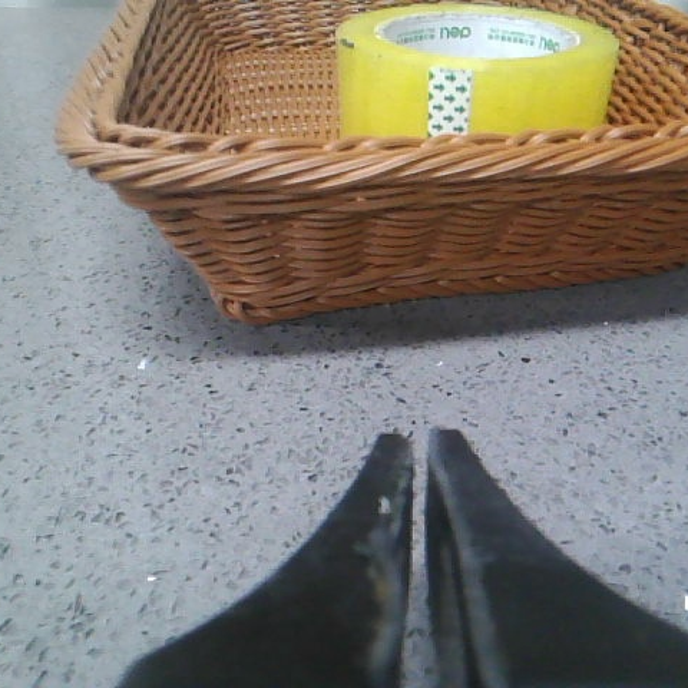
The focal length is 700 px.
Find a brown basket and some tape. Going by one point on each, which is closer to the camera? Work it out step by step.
Brown basket: pixel (446, 215), depth ≈ 19.6 cm
Tape: pixel (478, 73), depth ≈ 24.5 cm
Comparison: 19.6 < 24.5
Answer: brown basket
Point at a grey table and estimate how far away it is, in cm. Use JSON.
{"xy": [89, 502], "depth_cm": 16.4}
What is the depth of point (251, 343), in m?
0.21
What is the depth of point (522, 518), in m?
0.08
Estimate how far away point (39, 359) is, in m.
0.20
